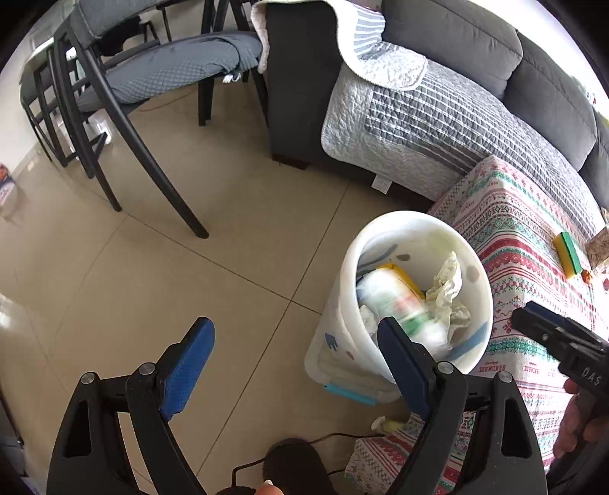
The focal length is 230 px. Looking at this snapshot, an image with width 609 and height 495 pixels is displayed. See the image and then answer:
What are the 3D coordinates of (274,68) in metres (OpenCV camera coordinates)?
(-0.057, -0.460, 0.432)

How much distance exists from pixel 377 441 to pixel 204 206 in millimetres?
700

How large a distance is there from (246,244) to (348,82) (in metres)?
0.455

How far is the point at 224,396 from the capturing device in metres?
0.407

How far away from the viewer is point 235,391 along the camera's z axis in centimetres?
41.5

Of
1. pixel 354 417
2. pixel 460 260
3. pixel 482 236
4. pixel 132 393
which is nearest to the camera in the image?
pixel 132 393

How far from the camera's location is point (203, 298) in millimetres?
505

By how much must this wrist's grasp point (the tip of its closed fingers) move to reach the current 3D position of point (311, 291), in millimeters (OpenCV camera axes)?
(32, 43, 398)

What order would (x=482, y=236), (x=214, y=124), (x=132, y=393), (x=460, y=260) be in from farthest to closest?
(x=214, y=124) > (x=482, y=236) > (x=460, y=260) > (x=132, y=393)

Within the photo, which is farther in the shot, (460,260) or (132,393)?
(460,260)

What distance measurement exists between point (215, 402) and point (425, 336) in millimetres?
421

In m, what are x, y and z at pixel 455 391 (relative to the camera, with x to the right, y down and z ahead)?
(0.051, 0.043, 0.053)

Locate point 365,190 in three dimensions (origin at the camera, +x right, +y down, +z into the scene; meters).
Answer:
(0.212, -0.208, 0.687)

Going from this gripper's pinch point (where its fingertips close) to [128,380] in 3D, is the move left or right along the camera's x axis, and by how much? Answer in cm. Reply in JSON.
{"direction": "left", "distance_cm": 5.7}

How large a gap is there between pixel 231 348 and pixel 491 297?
471 millimetres

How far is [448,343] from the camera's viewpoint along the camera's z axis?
216mm

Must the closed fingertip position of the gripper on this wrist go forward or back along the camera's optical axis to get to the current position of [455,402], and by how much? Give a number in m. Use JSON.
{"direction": "back", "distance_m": 0.082}

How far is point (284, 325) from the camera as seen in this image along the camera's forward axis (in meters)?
0.489

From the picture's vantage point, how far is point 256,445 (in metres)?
0.359

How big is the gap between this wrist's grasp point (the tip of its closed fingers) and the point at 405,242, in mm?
215

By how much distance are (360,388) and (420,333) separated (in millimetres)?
165

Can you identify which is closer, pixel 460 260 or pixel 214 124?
pixel 460 260

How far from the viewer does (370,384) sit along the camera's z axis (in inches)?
12.50

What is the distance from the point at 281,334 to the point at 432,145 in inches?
21.04

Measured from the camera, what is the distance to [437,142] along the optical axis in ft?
1.320

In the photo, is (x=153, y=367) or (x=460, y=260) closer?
(x=153, y=367)

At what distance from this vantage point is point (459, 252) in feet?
0.786
